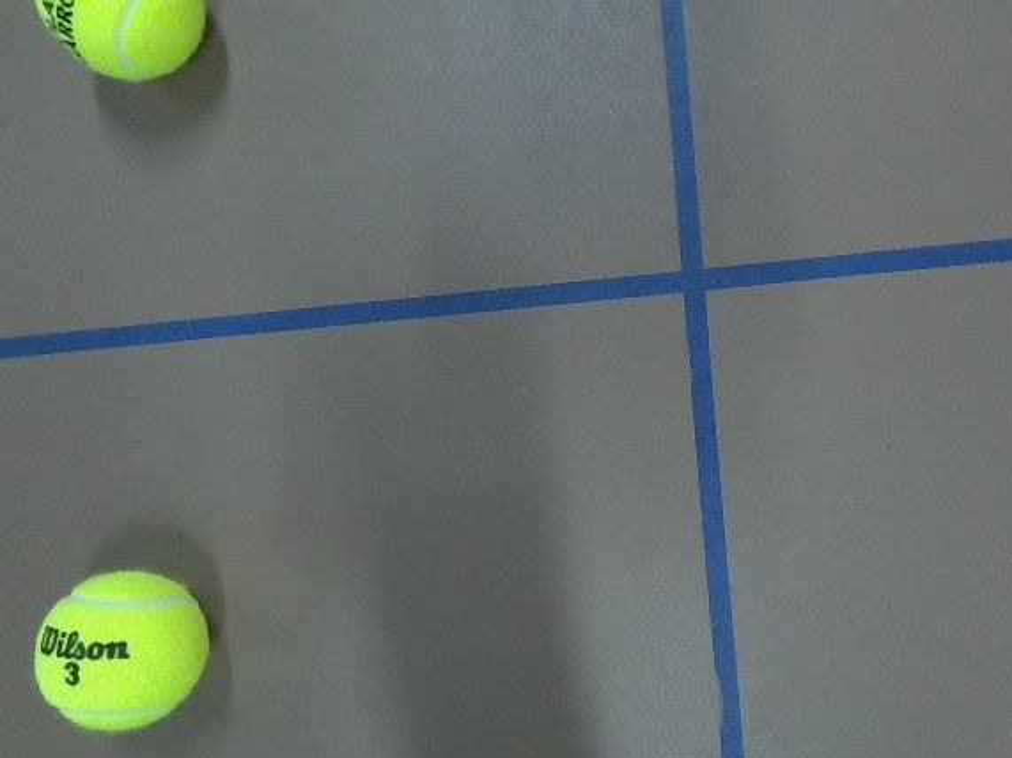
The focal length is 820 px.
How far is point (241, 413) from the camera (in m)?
0.397
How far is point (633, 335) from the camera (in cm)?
38.3
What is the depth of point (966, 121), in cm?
37.3
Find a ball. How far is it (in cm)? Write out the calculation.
Position in the image: (124, 641)
Opposite edges: (121, 572), (121, 730)
Span in the image = 730 - 572 = 158 px
True span ≈ 6.6 cm
Depth = focal length * true span / span in the image = 820 * 6.6 / 158 = 34.3 cm
